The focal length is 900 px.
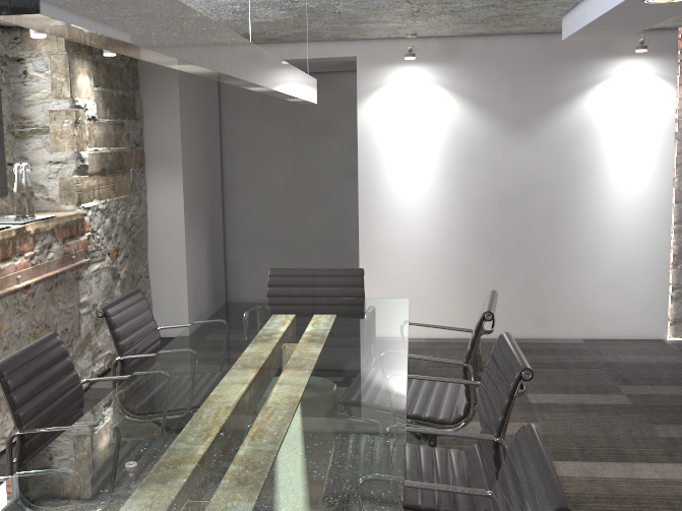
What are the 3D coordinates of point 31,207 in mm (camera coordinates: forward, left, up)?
(4731, 1646, 254)

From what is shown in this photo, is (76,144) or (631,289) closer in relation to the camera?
(76,144)

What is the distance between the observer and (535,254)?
6.48m

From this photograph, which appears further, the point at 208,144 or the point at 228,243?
the point at 228,243

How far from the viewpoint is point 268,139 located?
7883 millimetres

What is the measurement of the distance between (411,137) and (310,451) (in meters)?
4.47

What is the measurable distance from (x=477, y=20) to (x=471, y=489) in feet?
13.1

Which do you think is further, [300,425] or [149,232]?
[149,232]

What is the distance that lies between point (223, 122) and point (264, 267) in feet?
4.37

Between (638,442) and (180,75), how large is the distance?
4066mm

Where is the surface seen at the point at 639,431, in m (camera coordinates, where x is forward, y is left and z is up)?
(4.50, -1.47, -0.87)

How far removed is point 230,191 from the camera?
314 inches

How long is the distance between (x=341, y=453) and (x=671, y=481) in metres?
2.22

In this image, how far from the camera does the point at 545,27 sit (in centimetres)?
599

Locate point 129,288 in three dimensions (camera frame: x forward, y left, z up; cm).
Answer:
(618, 146, -22)

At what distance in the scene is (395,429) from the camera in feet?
7.78

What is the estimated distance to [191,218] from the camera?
22.5 ft

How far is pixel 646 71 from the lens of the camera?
246 inches

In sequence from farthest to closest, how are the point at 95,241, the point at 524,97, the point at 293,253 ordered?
the point at 293,253
the point at 524,97
the point at 95,241

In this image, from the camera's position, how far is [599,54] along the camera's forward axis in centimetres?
626

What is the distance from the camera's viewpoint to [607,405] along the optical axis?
492 cm

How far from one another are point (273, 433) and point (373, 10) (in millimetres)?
3177

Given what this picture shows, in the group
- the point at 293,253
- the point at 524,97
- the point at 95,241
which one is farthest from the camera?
the point at 293,253
